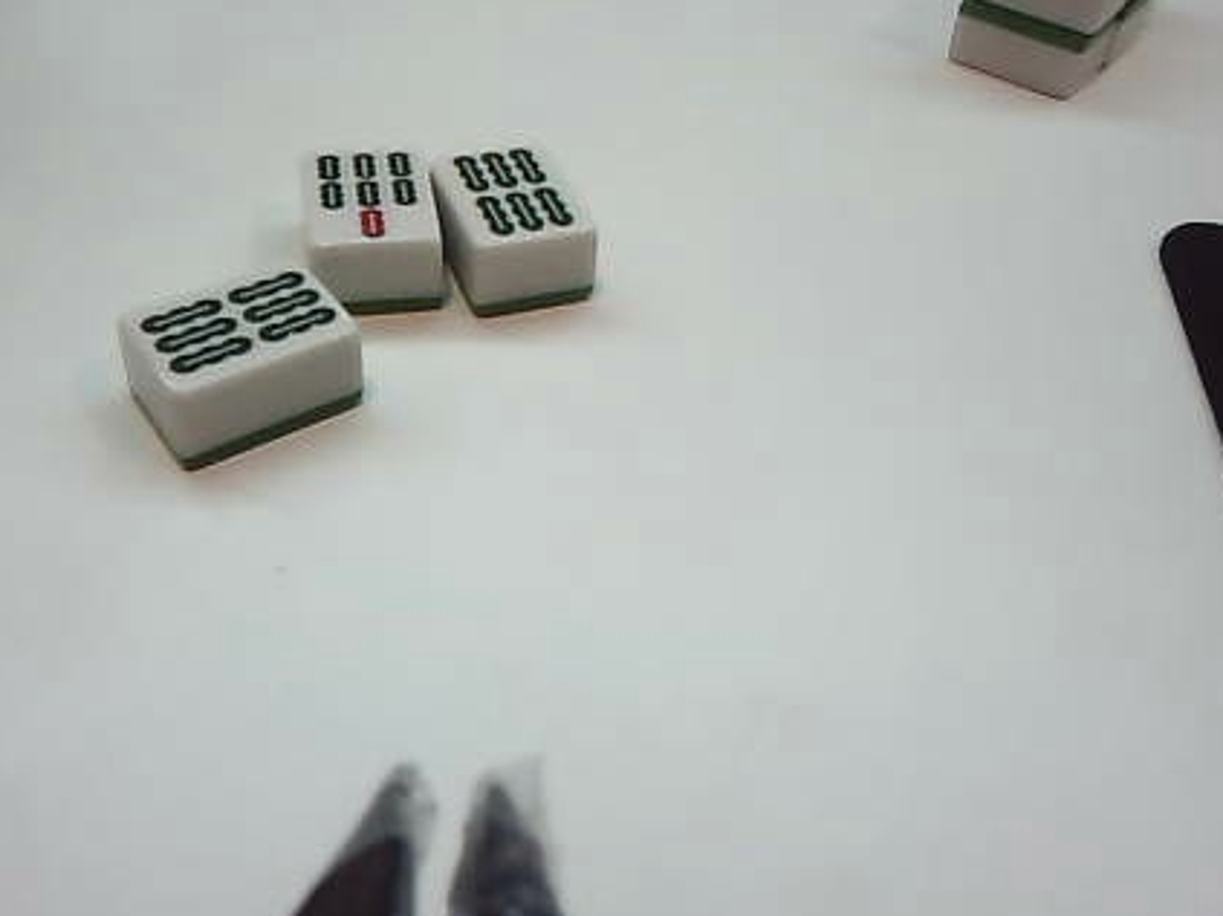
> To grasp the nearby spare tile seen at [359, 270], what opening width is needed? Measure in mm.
33
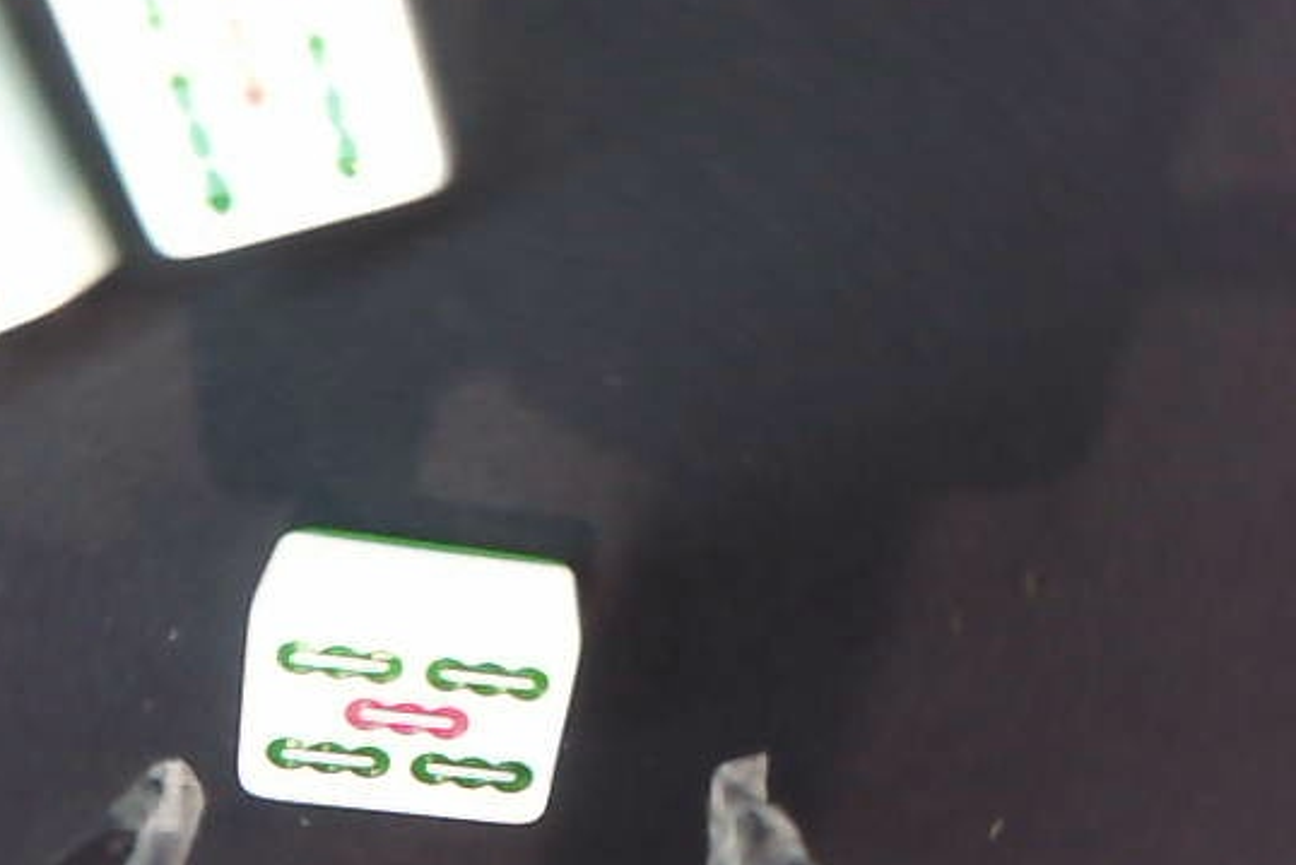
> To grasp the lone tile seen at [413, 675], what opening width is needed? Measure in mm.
45
